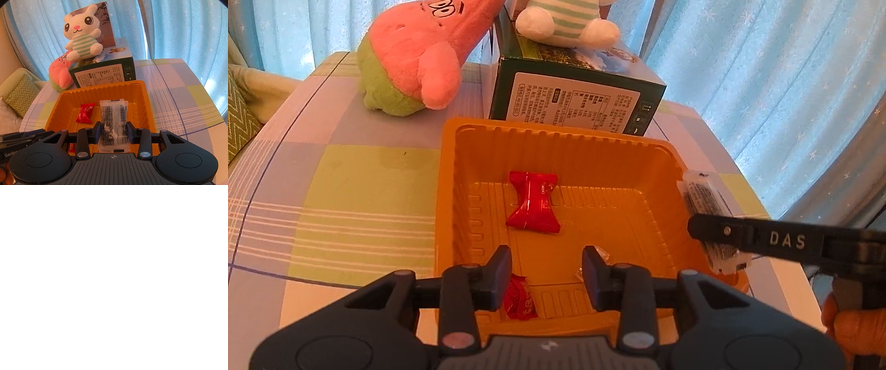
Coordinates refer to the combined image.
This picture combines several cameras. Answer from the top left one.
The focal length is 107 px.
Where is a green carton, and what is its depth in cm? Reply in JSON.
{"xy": [103, 72], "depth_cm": 31.3}
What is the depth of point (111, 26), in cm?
32.0
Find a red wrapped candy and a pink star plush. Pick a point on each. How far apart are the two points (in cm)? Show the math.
Red wrapped candy: pixel (85, 113), depth ≈ 29.4 cm
Pink star plush: pixel (61, 74), depth ≈ 38.0 cm
Offset across the image ≈ 18.7 cm
Depth offset = 38.0 - 29.4 = 8.6 cm
Total distance = √(offset across the image² + depth offset²) = √(18.7² + 8.6²) = 20.6 cm
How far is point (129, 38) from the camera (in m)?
0.47
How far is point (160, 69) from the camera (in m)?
0.42
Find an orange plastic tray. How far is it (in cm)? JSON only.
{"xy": [144, 96], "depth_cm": 24.1}
